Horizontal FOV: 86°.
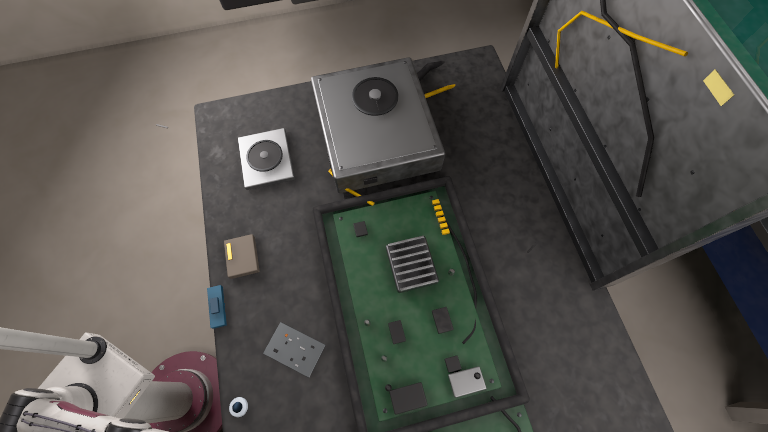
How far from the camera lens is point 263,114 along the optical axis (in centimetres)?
197.6

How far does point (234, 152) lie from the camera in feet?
6.22

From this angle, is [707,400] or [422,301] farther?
[707,400]

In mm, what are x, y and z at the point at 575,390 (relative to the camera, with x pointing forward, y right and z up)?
(1498, 700, -638)

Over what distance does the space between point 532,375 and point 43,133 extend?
3351mm

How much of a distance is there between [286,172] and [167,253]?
3.798 feet

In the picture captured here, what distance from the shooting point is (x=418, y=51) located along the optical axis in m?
3.06

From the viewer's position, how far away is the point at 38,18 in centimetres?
279.0

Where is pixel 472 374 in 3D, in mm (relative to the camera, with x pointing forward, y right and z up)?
(1476, 319, -571)

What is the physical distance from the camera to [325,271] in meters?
1.63

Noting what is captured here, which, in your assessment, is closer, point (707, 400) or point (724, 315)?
point (707, 400)

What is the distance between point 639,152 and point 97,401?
1.92 meters

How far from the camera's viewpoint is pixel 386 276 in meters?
1.64

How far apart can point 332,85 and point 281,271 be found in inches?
33.62

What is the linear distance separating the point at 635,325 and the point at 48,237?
3494mm

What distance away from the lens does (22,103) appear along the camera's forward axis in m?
2.89

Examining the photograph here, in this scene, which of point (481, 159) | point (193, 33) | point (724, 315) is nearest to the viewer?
point (481, 159)

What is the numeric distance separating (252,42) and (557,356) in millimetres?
2926

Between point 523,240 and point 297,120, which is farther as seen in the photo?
point 297,120

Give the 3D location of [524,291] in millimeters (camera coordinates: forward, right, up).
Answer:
(1639, 562, -302)

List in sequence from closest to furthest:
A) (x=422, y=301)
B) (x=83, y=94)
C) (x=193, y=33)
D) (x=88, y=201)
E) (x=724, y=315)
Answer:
(x=422, y=301), (x=724, y=315), (x=88, y=201), (x=83, y=94), (x=193, y=33)

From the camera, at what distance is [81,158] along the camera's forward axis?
107.03 inches

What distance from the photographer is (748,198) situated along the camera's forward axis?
0.97m
